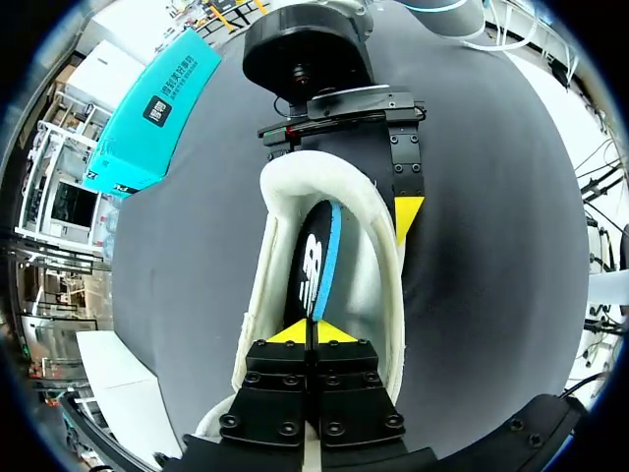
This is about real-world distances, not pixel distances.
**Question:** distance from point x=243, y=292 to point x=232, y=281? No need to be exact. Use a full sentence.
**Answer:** The estimated distance from point x=232, y=281 to point x=243, y=292 is 0.02 meters.

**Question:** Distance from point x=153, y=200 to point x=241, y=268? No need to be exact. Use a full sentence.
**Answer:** Measured in 3D, the distance from point x=241, y=268 to point x=153, y=200 is 0.28 meters.

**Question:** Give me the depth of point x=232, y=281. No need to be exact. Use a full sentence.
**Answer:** From the look of it, point x=232, y=281 is 0.22 meters from the camera.

